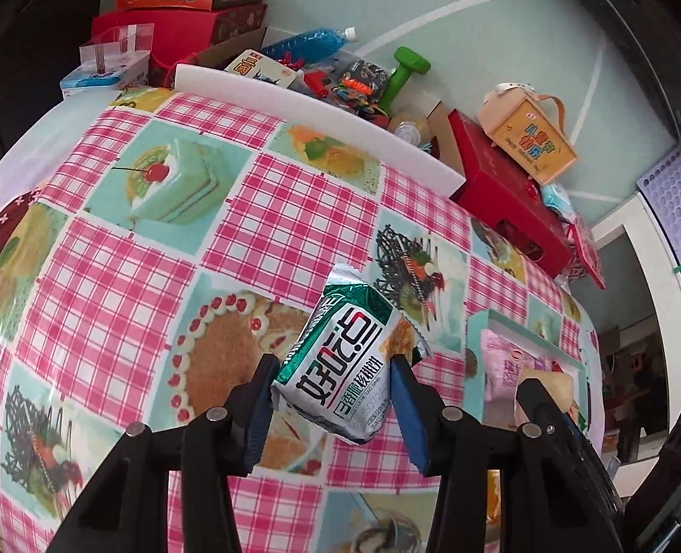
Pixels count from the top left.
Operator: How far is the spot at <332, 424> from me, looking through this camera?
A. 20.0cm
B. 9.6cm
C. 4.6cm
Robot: B
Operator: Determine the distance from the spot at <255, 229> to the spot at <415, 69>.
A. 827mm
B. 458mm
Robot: B
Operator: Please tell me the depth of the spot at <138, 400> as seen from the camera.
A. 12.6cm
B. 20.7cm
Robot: A
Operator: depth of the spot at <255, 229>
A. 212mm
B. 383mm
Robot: A
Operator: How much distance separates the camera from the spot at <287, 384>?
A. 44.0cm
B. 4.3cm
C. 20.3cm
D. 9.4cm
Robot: D
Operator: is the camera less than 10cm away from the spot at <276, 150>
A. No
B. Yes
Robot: A
